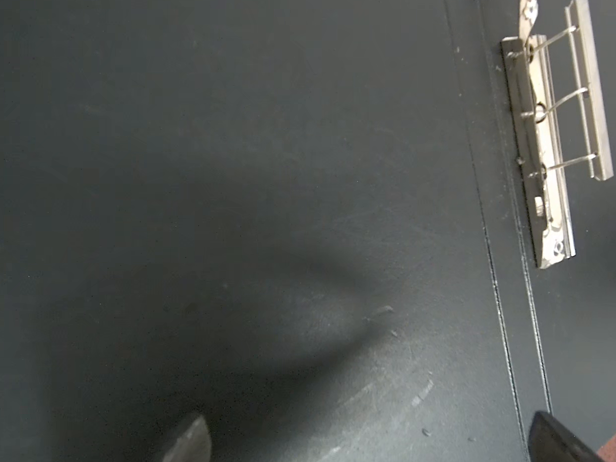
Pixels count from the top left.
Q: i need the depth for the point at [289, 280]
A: Roughly 10.9 centimeters from the viewpoint.
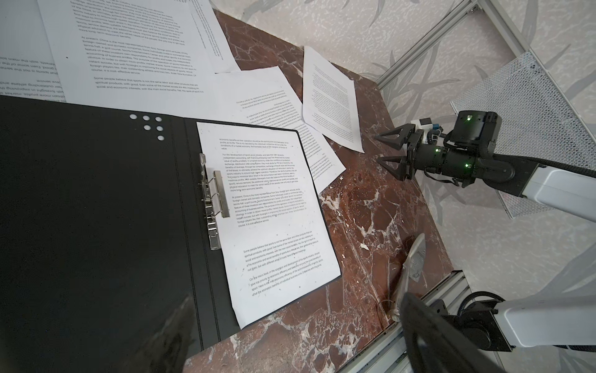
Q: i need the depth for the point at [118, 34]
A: Roughly 32.1 centimeters from the viewpoint.
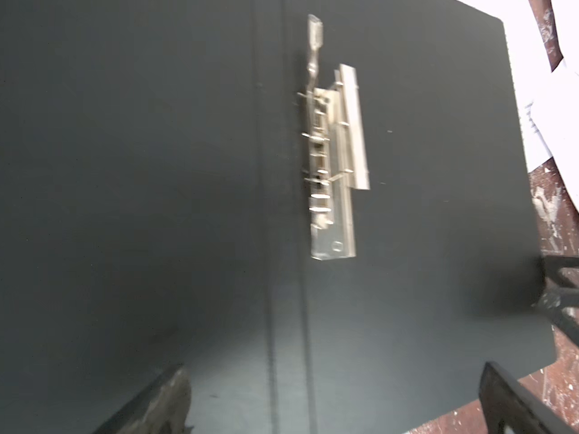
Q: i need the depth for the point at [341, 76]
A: Roughly 18.7 centimeters from the viewpoint.
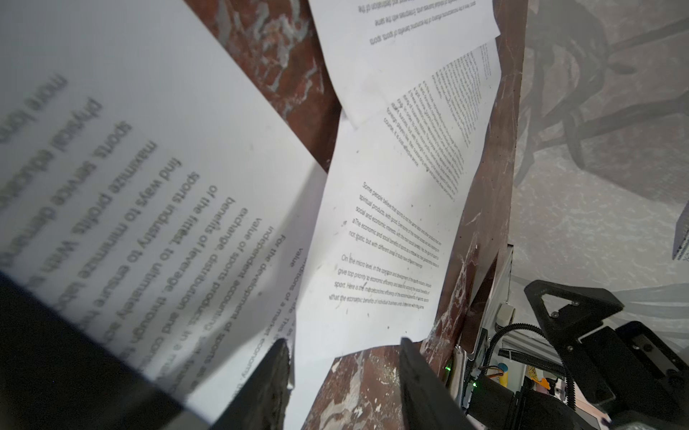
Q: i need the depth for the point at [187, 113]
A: Roughly 6.9 centimeters from the viewpoint.
